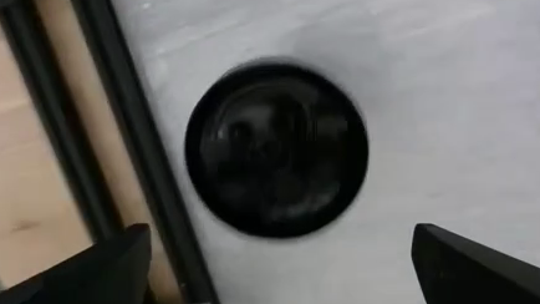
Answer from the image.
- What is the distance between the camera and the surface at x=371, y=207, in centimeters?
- 28.4 cm.
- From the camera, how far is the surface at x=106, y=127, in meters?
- 0.288 m.
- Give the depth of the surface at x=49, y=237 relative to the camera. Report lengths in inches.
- 12.5 in.
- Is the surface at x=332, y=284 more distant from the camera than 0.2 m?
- Yes.
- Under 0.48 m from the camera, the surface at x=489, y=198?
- Yes.
